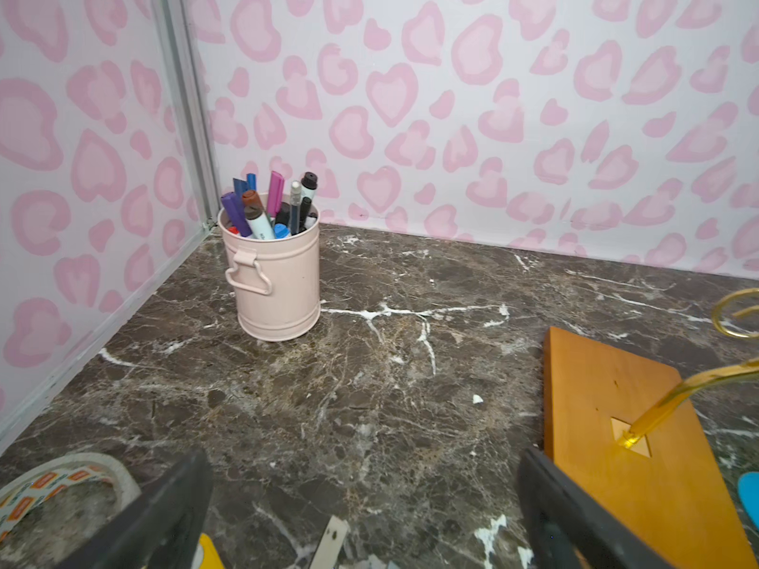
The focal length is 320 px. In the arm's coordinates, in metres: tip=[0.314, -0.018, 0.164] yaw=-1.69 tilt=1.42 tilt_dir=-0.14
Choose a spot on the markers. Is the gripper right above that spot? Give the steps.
Markers: at (259, 222)
Spot straight below the gripper: below the image
Gap right in the image ≈ -0.080 m
Gap up in the image ≈ 0.188 m
Image right, in the arm's axes = (cos(yaw), sin(yaw)) = (cos(-1.69), sin(-1.69)) = (-0.119, -0.993)
Image up, in the arm's axes = (-sin(yaw), cos(yaw)) = (0.993, -0.119)
Move = gap right · image right + gap up · image up = -0.080 · (-0.119, -0.993) + 0.188 · (0.993, -0.119) = (0.196, 0.057) m
Target = tip + move = (0.314, -0.018) + (0.196, 0.057) = (0.510, 0.039) m
Length of the move = √(0.196² + 0.057²) = 0.204 m
Lined up (within 0.02 m)? 0.204 ≥ 0.02, so no
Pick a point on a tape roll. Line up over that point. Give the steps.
Tape roll: at (35, 485)
Spot straight below the gripper: below the image
Gap right in the image ≈ -0.200 m
Gap up in the image ≈ 0.049 m
Image right, in the arm's axes = (cos(yaw), sin(yaw)) = (cos(-1.69), sin(-1.69)) = (-0.119, -0.993)
Image up, in the arm's axes = (-sin(yaw), cos(yaw)) = (0.993, -0.119)
Move = gap right · image right + gap up · image up = -0.200 · (-0.119, -0.993) + 0.049 · (0.993, -0.119) = (0.072, 0.193) m
Target = tip + move = (0.314, -0.018) + (0.072, 0.193) = (0.386, 0.175) m
Length of the move = √(0.072² + 0.193²) = 0.206 m
Already lined up (within 0.02 m)? 0.206 ≥ 0.02, so no
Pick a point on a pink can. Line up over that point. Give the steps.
Pink can: at (279, 290)
Spot straight below the gripper: below the image
Gap right in the image ≈ -0.069 m
Gap up in the image ≈ 0.191 m
Image right, in the arm's axes = (cos(yaw), sin(yaw)) = (cos(-1.69), sin(-1.69)) = (-0.119, -0.993)
Image up, in the arm's axes = (-sin(yaw), cos(yaw)) = (0.993, -0.119)
Move = gap right · image right + gap up · image up = -0.069 · (-0.119, -0.993) + 0.191 · (0.993, -0.119) = (0.198, 0.046) m
Target = tip + move = (0.314, -0.018) + (0.198, 0.046) = (0.512, 0.028) m
Length of the move = √(0.198² + 0.046²) = 0.203 m
Already lined up (within 0.02 m)? 0.203 ≥ 0.02, so no
